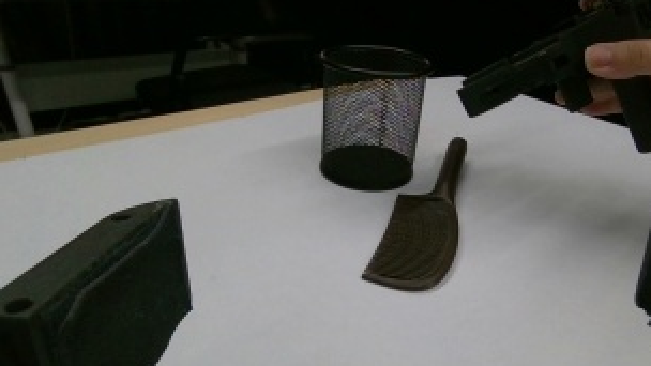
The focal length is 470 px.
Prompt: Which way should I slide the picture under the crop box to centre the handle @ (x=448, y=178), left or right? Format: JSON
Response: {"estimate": "left"}

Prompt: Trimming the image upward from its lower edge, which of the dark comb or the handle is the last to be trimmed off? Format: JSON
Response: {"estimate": "the handle"}

